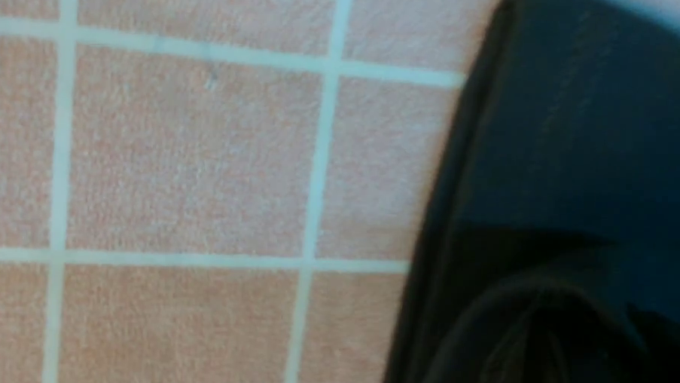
- distance from camera to pixel <384, 198>? A rough figure will do. Write numbers in words.
- fourteen centimetres
- Give me the range from the camera to pixel <486, 182>. A rough figure will do. Write numbers in words.
- fourteen centimetres
- For the log: distance between pixel <486, 182> and pixel <452, 7>? A rough figure will do. Write numbers in words.
- four centimetres
- What is the depth value of pixel <617, 162>? A rough figure will do. Write numbers in words.
- fourteen centimetres
- Checking: how far is pixel <108, 275> from my camera right now? A rough figure will do. Write numbers in words.
- thirteen centimetres
- How far is pixel <99, 145> away from pixel <596, 19>? A rough figure will do. Write numbers in words.
- ten centimetres
- How far off is pixel <452, 7> from whoever took this picture? A rough figure will do. Write numbers in words.
- thirteen centimetres
